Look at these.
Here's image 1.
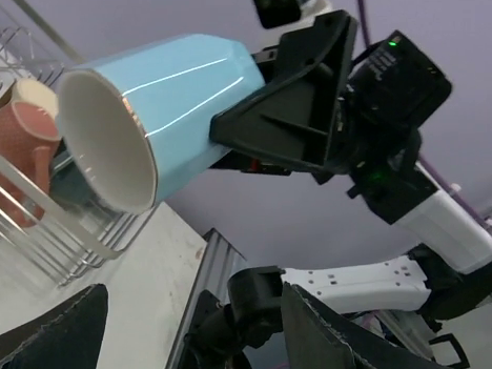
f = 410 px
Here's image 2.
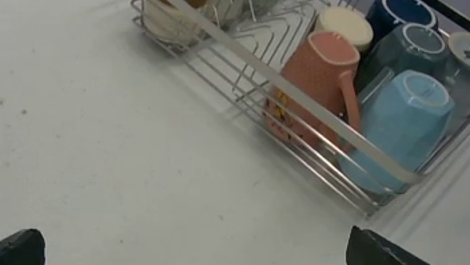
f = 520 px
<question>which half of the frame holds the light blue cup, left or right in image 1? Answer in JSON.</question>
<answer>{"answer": "left"}</answer>
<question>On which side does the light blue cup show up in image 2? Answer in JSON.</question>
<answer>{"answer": "right"}</answer>
